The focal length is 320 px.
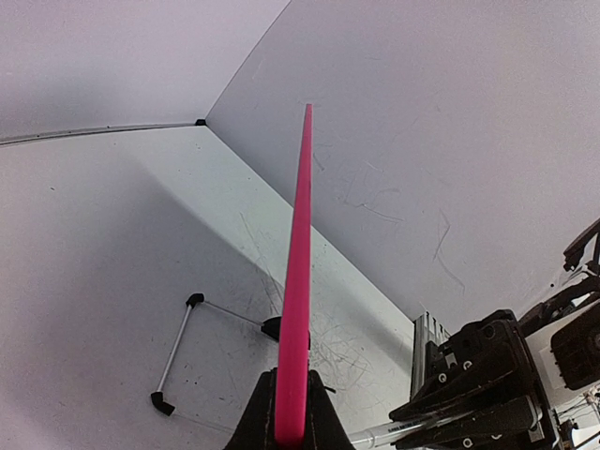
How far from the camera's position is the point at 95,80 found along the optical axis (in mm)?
415

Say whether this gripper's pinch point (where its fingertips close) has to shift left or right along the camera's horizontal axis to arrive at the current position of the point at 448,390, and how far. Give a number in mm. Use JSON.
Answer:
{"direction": "right", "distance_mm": 79}

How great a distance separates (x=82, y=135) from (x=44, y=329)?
34.7 centimetres

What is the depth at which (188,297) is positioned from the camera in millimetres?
367

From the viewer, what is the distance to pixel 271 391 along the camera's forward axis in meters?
0.078

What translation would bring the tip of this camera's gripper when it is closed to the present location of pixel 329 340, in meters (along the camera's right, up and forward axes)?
(0.058, -0.139, 0.380)

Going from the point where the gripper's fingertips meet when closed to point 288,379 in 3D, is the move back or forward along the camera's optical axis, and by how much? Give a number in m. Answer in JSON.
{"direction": "back", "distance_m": 0.026}

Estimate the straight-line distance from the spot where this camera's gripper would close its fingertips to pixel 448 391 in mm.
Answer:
95

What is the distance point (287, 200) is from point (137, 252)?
44.4 centimetres

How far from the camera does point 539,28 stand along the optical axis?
46.1 centimetres

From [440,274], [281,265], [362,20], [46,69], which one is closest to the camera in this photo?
[46,69]

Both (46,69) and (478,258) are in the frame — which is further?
(478,258)

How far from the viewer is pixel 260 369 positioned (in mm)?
354

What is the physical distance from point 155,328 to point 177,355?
38 mm

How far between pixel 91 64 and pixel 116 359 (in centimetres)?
42.0

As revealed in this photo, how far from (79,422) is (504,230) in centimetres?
78.4

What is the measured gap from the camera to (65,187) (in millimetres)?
345

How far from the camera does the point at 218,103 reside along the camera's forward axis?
2.513ft

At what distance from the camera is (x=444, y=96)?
1.924 feet

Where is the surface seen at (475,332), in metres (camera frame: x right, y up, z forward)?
(0.123, -0.076, 0.180)

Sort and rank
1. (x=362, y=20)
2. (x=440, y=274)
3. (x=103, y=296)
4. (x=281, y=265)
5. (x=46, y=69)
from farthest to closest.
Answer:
(x=440, y=274)
(x=362, y=20)
(x=281, y=265)
(x=46, y=69)
(x=103, y=296)

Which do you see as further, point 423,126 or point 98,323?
point 423,126

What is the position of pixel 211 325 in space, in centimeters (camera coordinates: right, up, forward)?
(-9.6, -12.7, 35.9)

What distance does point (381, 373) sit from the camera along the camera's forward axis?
0.488 m

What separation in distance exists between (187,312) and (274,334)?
119 mm

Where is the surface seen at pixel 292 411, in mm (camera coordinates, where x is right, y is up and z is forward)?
(0, -43, 63)

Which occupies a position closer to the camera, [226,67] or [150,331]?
[150,331]
